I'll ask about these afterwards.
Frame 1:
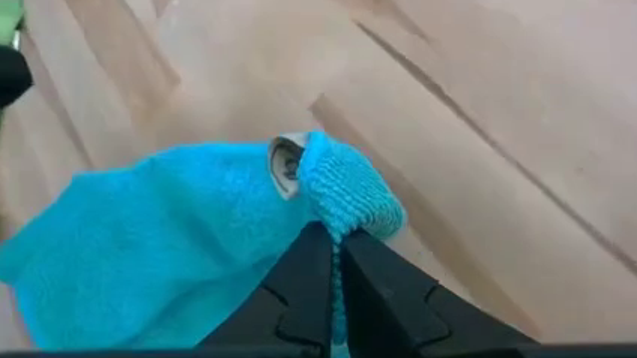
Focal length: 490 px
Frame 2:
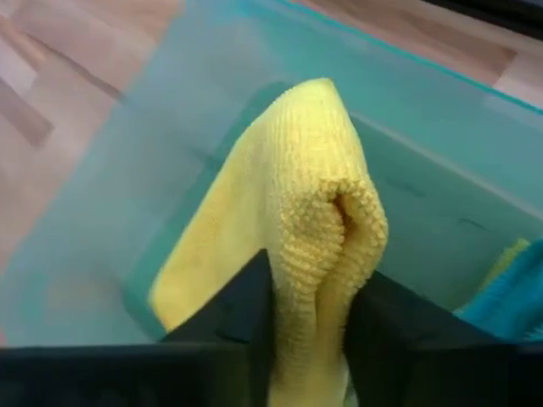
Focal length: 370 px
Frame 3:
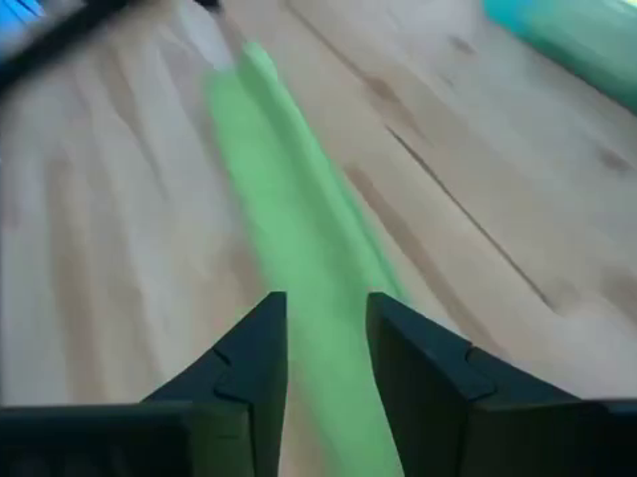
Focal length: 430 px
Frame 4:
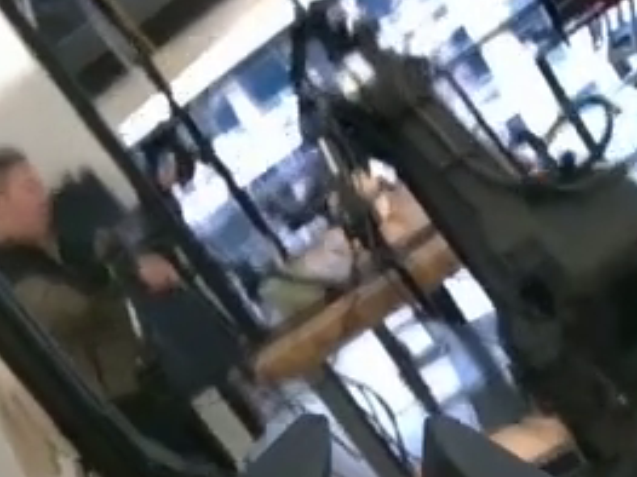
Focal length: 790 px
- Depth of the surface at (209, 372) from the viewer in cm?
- ~191.5 centimetres
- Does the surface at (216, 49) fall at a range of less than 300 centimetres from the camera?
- No
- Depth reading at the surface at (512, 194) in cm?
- ~44.8 centimetres
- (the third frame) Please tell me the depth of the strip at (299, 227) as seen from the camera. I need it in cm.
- ~30.3 centimetres
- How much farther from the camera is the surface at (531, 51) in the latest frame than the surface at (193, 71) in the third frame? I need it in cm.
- 407.1 centimetres
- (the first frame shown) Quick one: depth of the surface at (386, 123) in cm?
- ~20.6 centimetres
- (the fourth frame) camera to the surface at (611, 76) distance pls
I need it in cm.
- ~453.3 centimetres
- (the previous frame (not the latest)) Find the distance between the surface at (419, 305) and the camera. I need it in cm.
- ~25.3 centimetres
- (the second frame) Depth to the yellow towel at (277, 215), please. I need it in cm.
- ~8.0 centimetres
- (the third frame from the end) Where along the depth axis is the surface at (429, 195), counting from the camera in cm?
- ~17.2 centimetres
